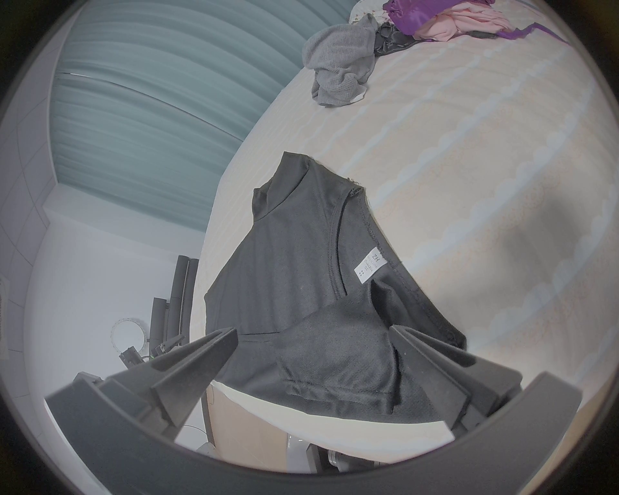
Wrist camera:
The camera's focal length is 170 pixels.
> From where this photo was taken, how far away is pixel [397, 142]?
16.2cm
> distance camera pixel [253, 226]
36.8cm
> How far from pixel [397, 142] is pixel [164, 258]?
268.4cm
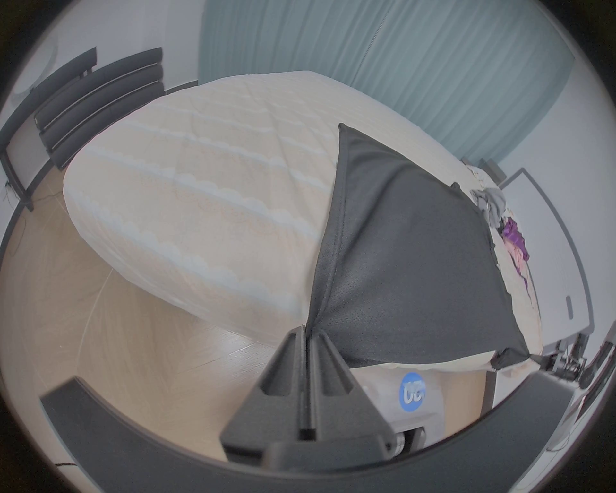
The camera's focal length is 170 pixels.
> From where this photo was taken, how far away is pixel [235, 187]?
16.5cm
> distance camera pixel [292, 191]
18.5cm
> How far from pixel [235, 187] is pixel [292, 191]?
6.3cm
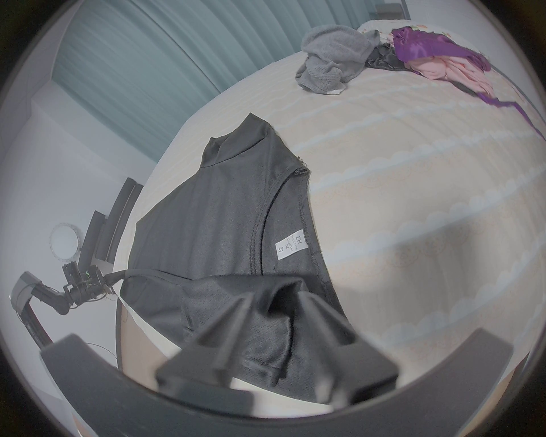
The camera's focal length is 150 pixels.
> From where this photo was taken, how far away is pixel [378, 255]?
10.3cm
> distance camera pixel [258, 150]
23.6cm
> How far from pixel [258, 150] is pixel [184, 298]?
26.5cm
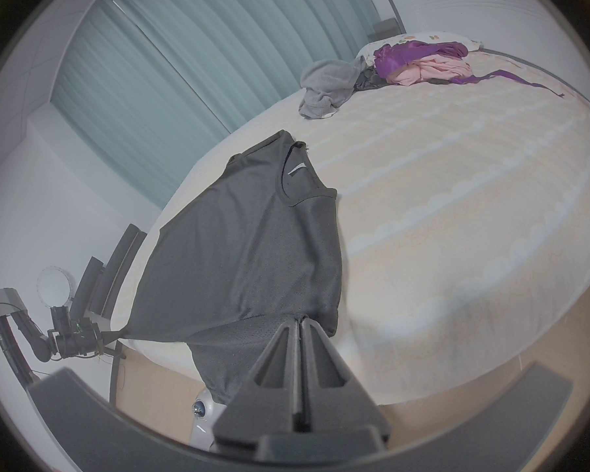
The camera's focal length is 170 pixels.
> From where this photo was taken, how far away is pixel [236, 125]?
139.2cm
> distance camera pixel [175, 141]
143.7cm
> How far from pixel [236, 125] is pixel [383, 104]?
155.2cm
